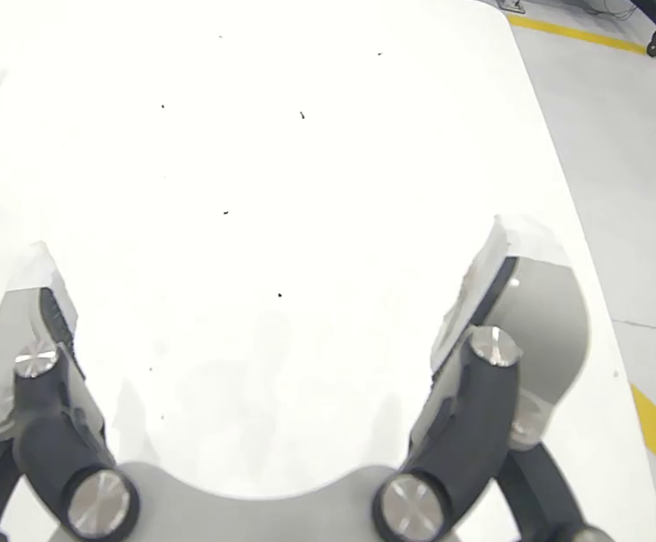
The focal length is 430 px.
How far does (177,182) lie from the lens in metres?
0.255

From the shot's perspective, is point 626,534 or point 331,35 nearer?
point 626,534

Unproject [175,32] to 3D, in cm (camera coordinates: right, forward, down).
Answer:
(-12.7, 32.4, -20.7)

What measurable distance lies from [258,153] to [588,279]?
22.9 centimetres

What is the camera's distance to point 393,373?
23.6 cm

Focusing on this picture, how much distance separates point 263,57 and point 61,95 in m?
0.168

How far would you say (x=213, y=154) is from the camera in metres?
0.273

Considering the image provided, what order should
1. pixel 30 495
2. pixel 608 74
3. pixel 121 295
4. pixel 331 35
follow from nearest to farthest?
pixel 30 495 → pixel 121 295 → pixel 331 35 → pixel 608 74

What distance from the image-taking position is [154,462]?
18.5 centimetres

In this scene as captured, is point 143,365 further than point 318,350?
No

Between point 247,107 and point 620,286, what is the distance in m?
1.231

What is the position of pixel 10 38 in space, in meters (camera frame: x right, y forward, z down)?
(-0.256, 0.276, -0.189)

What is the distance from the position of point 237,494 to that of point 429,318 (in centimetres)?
13.9

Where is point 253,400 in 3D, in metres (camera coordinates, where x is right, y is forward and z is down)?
(-0.034, 0.209, 0.062)

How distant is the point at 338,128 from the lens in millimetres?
314

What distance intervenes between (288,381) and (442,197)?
16.9 cm

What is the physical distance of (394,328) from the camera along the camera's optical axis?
0.816 feet

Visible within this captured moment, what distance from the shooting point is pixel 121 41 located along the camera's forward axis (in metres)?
0.305

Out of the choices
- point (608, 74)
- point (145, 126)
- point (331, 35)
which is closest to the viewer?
point (145, 126)

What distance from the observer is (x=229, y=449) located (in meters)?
0.196

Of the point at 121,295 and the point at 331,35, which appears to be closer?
the point at 121,295

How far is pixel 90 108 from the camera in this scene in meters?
0.264

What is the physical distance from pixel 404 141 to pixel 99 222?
225 millimetres
